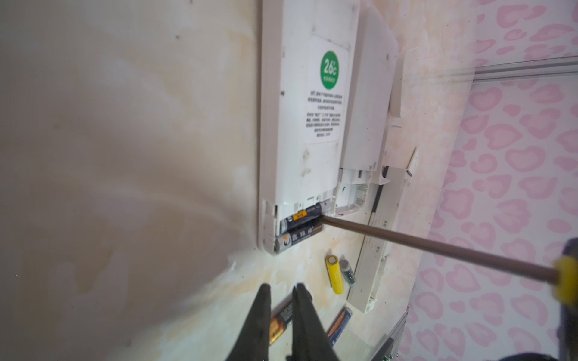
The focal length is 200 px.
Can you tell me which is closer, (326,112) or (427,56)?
(326,112)

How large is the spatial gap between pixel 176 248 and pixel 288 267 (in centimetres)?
8.0

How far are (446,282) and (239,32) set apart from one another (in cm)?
82.8

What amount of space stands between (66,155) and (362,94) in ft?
0.45

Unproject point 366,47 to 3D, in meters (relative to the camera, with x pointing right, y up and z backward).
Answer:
(0.050, 0.073, -0.119)

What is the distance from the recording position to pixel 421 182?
0.38m

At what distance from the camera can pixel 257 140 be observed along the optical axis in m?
0.10

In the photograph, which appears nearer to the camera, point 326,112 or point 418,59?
point 326,112

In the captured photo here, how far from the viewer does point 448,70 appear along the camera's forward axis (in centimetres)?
35.1

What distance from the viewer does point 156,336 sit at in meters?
0.08

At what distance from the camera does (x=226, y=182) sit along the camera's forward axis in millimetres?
90

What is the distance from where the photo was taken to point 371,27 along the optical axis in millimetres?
121

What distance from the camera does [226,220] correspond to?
94 mm

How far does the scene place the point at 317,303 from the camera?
0.587 feet

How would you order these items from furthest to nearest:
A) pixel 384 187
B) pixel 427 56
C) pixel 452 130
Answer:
pixel 452 130, pixel 427 56, pixel 384 187

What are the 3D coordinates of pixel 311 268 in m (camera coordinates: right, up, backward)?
(0.024, -0.065, -0.160)

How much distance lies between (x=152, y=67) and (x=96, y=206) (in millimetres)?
44

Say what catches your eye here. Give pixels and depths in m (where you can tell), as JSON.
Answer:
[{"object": "screwdriver", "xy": [437, 246]}, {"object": "white remote", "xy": [300, 124], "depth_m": 0.091}]
